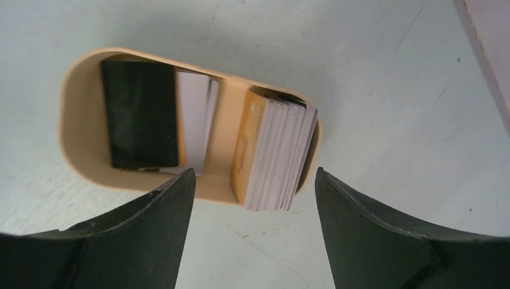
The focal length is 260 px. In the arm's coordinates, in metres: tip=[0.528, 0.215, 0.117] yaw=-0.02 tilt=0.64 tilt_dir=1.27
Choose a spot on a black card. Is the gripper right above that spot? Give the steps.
Black card: at (139, 81)
Where the gripper would land: (235, 137)
Gap right in the image: about -0.072 m
Gap up in the image: about 0.049 m
Image right, in the arm's axes = (cos(yaw), sin(yaw)) = (cos(-0.02), sin(-0.02)) = (1.000, -0.020)
Image up, in the arm's axes = (-sin(yaw), cos(yaw)) = (0.020, 1.000)
Move = gap right * image right + gap up * image up = -0.072 * (1.000, -0.020) + 0.049 * (0.020, 1.000) = (-0.071, 0.050) m
Goal = tip + move = (0.528, 0.215) + (-0.071, 0.050) = (0.457, 0.265) m
Length of the move = sqrt((-0.071)^2 + 0.050^2) = 0.087 m
Lined up (within 0.02 m)? 0.087 >= 0.02, so no
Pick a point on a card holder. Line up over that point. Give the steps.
Card holder: at (83, 123)
Where the gripper would land: (235, 137)
Gap right in the image: about -0.116 m
Gap up in the image: about 0.018 m
Image right, in the arm's axes = (cos(yaw), sin(yaw)) = (cos(-0.02), sin(-0.02)) = (1.000, -0.020)
Image up, in the arm's axes = (-sin(yaw), cos(yaw)) = (0.020, 1.000)
Move = gap right * image right + gap up * image up = -0.116 * (1.000, -0.020) + 0.018 * (0.020, 1.000) = (-0.116, 0.020) m
Goal = tip + move = (0.528, 0.215) + (-0.116, 0.020) = (0.412, 0.235) m
Length of the move = sqrt((-0.116)^2 + 0.020^2) = 0.118 m
Lined up already (within 0.02 m)? 0.118 >= 0.02, so no
